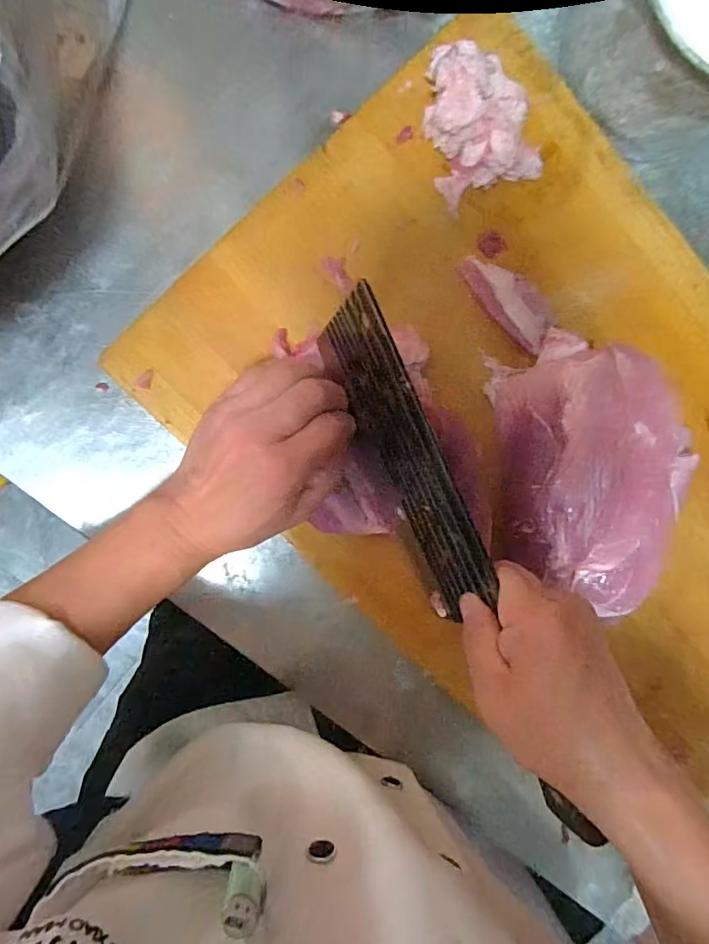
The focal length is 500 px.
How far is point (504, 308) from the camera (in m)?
0.342
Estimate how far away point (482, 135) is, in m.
0.307
